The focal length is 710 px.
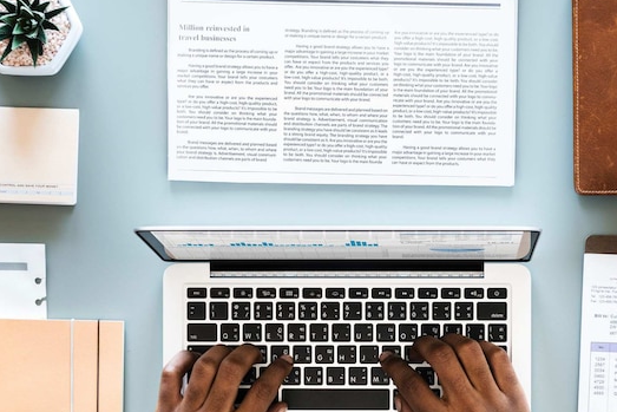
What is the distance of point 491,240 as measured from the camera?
2.50ft

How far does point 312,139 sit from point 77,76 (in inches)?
11.8

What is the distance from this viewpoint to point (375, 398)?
0.82 metres

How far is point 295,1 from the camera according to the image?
0.88 metres

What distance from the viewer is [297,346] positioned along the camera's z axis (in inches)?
32.4

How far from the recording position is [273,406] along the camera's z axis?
821mm

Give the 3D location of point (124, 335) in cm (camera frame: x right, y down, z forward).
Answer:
(-22, 16, 88)

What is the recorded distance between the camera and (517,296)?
2.67ft

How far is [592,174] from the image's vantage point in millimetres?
813

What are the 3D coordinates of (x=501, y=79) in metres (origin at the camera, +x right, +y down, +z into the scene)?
(0.23, -0.15, 0.85)

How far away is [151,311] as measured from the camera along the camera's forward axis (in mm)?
884

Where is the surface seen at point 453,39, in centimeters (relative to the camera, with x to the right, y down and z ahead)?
(18, -20, 86)

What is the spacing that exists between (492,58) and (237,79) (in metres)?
0.31

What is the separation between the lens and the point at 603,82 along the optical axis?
81 centimetres

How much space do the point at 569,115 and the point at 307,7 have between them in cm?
34

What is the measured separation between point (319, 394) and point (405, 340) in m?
0.12

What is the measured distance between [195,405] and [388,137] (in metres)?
0.39

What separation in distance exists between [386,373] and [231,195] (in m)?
0.29
